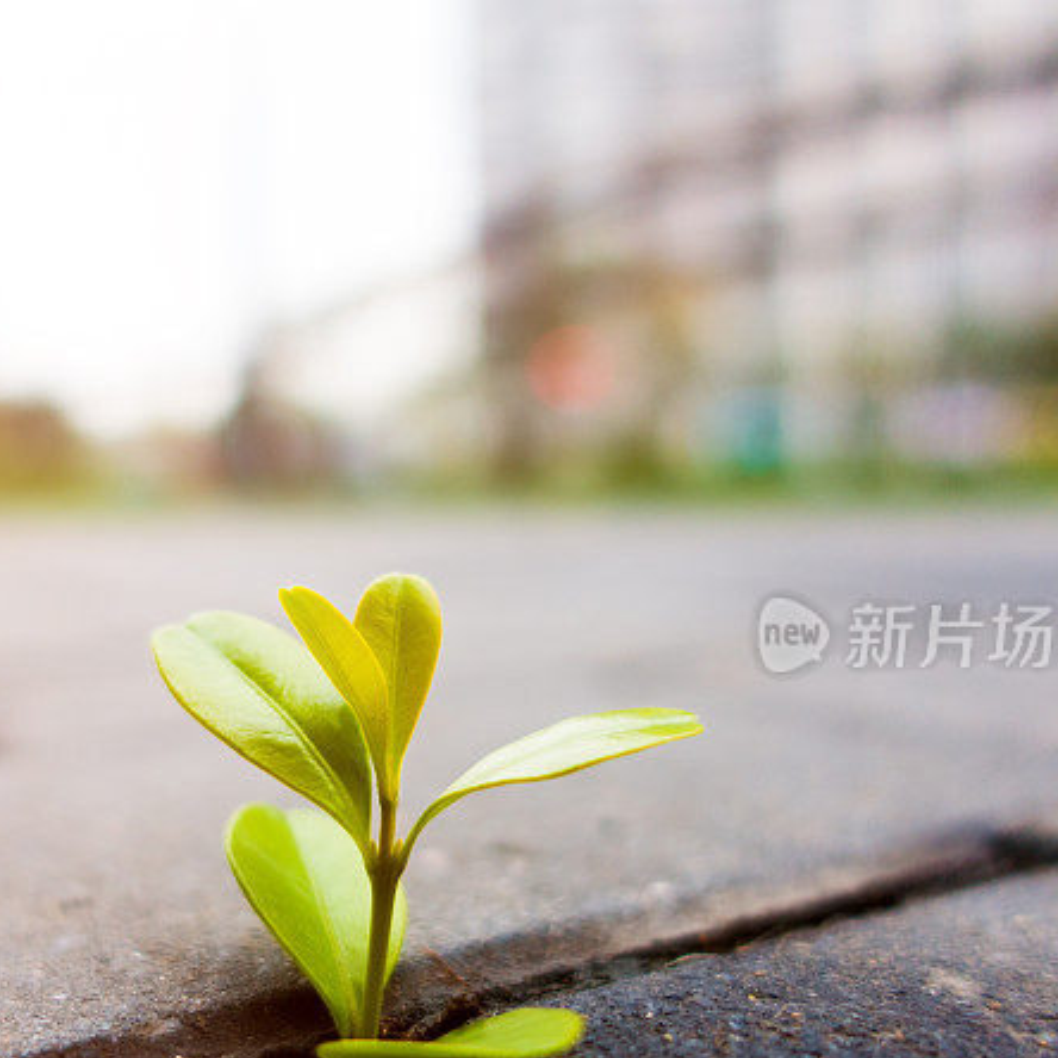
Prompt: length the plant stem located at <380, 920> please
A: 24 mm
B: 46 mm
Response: A

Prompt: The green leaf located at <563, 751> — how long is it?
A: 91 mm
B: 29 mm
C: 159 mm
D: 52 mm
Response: B

